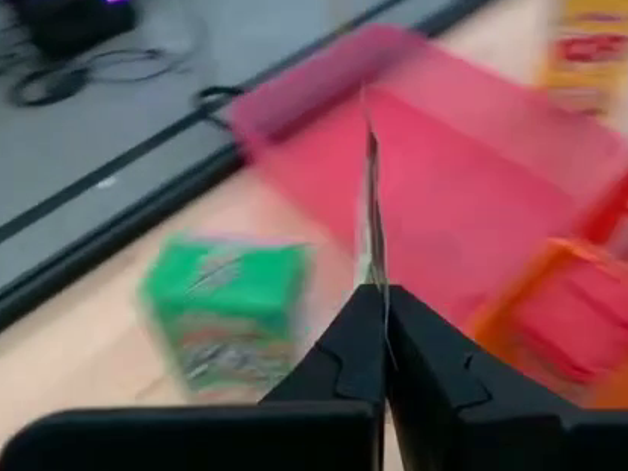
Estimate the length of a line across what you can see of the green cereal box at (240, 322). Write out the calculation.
Real span ≈ 7.0 cm
Opposite edges: (153, 316), (294, 326)
Span in pixels = sqrt((294 - 153)^2 + (326 - 316)^2) = 141 px
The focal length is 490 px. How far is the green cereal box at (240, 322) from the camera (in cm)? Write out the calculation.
Distance from the camera = focal length * real span / span in pixels = 490 * 7.0 / 141 = 24.3 cm
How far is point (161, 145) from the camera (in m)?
1.716
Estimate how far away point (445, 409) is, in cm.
6.3
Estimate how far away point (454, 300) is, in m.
0.343
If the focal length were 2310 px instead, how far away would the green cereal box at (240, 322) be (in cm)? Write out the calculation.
Distance from the camera = focal length * real span / span in pixels = 2310 * 7.0 / 141 = 114.7 cm
